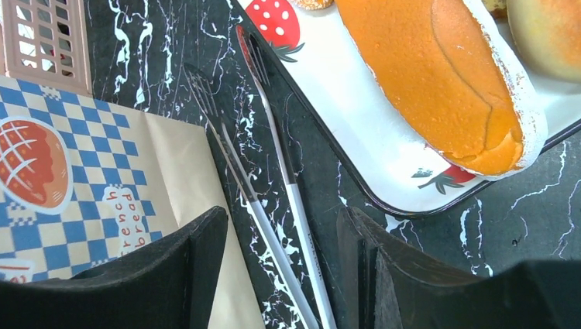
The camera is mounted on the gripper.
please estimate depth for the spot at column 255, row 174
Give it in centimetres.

Around 32.3 cm

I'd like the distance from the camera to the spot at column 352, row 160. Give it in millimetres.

Around 266 mm

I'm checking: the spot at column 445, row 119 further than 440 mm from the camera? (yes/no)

No

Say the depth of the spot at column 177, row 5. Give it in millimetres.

Around 376 mm

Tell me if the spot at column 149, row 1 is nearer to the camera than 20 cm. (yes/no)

No

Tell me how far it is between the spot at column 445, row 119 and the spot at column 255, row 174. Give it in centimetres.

Around 17.9 cm

